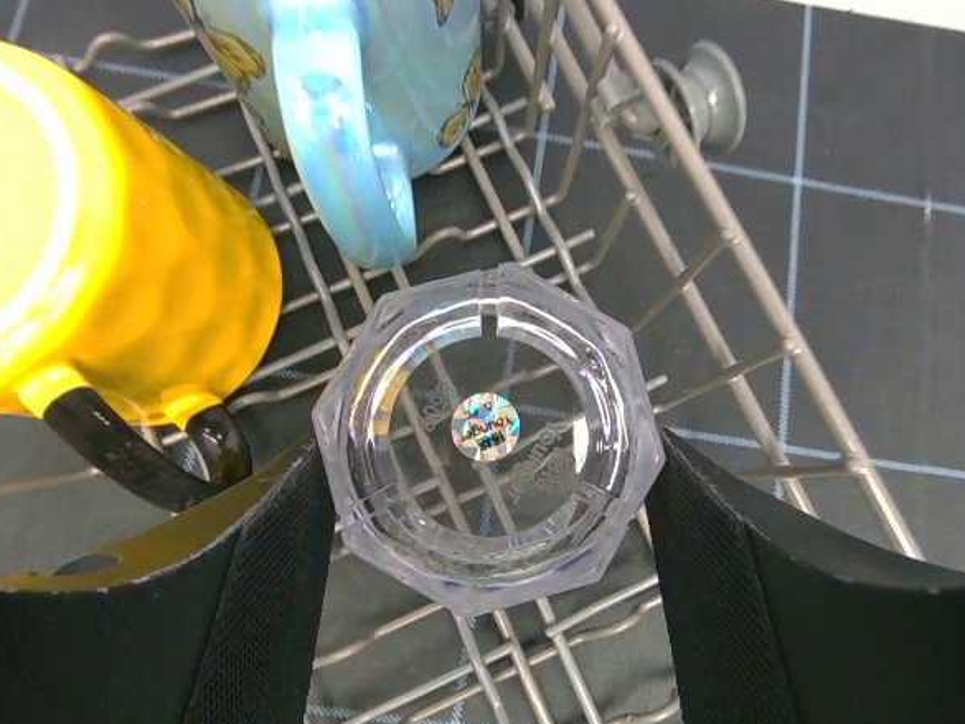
**Question:** If the camera image is displayed rotated a half-turn, which side, right or left, would the yellow mug located at (131, 276) be on relative to the light blue mug located at (353, 65)?
Options: left | right
**Answer:** right

**Question:** In a mirror-image copy of this picture, where would the light blue mug located at (353, 65) be relative to the yellow mug located at (131, 276): right or left?
Options: right | left
**Answer:** left

